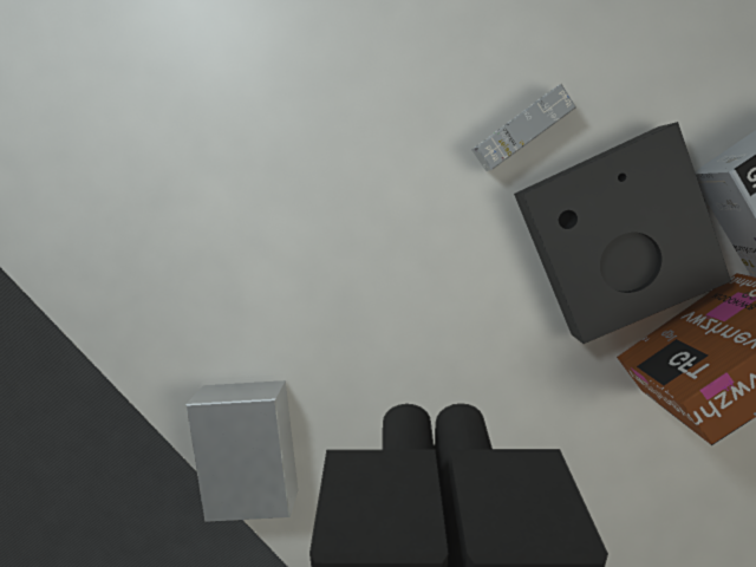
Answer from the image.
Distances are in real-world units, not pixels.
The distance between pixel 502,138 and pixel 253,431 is 24 centimetres.
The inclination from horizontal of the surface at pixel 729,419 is 0 deg.
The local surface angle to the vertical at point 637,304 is 90 deg.
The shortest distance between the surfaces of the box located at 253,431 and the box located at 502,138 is 19 centimetres.
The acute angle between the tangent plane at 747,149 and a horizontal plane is 90 deg.
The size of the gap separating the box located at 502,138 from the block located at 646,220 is 2 centimetres.
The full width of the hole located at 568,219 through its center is 1 centimetre.
